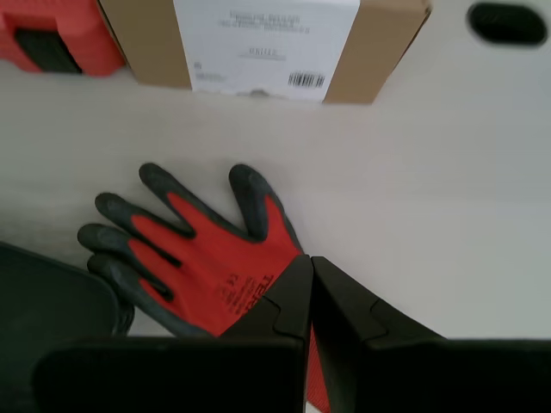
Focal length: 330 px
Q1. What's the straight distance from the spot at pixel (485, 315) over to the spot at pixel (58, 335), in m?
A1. 0.334m

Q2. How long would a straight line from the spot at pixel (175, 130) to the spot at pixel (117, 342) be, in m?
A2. 0.283m

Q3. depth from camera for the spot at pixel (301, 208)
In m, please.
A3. 0.290m

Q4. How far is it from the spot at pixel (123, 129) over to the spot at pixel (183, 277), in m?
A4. 0.144m

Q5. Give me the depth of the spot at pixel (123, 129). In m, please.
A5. 0.289m

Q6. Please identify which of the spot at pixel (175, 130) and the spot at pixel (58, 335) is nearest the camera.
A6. the spot at pixel (58, 335)

